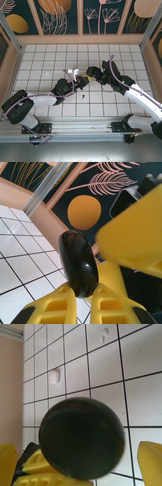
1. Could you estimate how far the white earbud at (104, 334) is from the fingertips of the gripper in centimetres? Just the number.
35.9
